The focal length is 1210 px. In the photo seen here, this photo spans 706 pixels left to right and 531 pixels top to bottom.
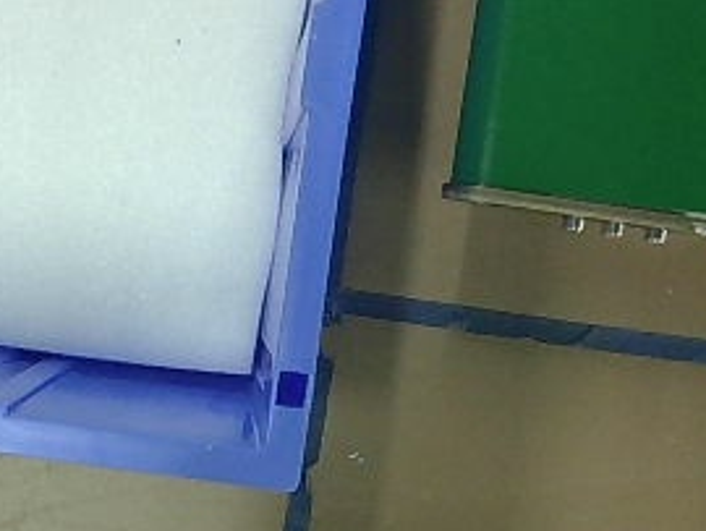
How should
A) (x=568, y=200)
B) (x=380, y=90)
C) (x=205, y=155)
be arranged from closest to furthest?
(x=568, y=200), (x=205, y=155), (x=380, y=90)

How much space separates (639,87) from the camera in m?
0.42

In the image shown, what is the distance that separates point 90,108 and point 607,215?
189 mm

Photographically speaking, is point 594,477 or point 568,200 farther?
point 594,477

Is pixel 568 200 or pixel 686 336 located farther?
pixel 686 336

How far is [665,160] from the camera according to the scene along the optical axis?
421 millimetres

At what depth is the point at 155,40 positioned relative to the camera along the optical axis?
0.45 meters

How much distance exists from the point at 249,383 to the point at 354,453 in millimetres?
59

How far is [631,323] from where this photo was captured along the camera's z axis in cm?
49.2

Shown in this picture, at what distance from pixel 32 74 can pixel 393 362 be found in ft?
0.58

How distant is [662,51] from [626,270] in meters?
0.10

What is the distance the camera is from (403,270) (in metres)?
0.48

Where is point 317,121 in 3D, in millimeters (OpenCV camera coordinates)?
(-10, -41, 348)

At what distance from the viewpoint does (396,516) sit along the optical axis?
0.48 metres

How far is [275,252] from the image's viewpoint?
1.447ft

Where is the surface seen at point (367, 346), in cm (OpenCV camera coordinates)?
(0.5, 3.2, 48.3)

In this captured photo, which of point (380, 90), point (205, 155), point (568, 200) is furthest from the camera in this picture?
point (380, 90)

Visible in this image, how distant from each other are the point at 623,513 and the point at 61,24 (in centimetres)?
29.0

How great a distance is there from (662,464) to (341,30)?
243mm

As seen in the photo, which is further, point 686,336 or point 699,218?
point 686,336

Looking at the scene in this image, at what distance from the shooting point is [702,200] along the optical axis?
1.384ft

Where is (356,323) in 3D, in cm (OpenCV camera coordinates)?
(0.1, 2.3, 48.2)

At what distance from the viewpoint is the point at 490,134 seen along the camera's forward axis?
1.366 ft
